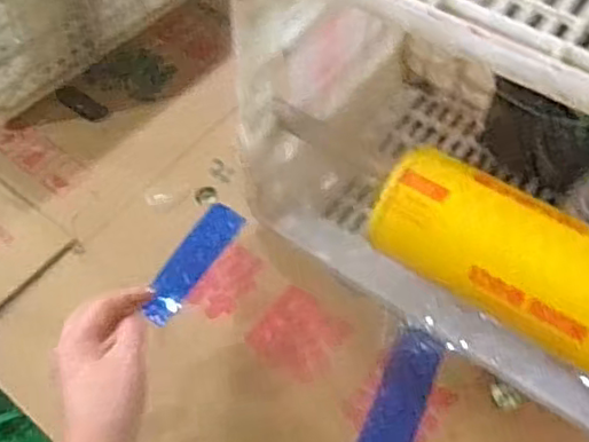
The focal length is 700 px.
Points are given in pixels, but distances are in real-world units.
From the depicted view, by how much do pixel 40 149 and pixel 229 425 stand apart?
15.74 inches

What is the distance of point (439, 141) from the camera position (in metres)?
0.825

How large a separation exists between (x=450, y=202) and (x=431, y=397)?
7.56 inches

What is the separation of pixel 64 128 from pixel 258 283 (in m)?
0.321

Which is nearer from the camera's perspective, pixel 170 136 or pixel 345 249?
pixel 345 249

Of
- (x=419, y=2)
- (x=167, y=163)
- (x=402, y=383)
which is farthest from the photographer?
(x=167, y=163)

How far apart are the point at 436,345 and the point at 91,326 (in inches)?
13.01

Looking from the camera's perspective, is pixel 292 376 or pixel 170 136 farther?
pixel 170 136

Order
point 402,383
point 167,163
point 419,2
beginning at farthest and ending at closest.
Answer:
1. point 167,163
2. point 402,383
3. point 419,2

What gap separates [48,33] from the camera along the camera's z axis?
820 millimetres

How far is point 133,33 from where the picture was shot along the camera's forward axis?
0.932 meters

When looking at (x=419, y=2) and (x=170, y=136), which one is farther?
(x=170, y=136)

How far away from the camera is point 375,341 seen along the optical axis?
0.688 metres

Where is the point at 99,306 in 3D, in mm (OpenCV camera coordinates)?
(-144, 61, 518)

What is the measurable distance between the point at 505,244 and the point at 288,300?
9.28 inches

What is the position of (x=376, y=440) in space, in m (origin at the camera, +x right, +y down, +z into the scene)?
(0.068, 0.185, 0.643)

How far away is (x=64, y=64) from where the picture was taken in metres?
0.862

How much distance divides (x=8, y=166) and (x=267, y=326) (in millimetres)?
364

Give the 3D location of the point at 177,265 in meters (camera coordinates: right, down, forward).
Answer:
(-0.124, 0.044, 0.738)

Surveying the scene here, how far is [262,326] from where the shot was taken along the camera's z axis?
70.2cm

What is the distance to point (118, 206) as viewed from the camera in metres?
0.777

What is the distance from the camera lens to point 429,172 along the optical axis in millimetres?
591

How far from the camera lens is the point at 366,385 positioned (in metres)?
0.670
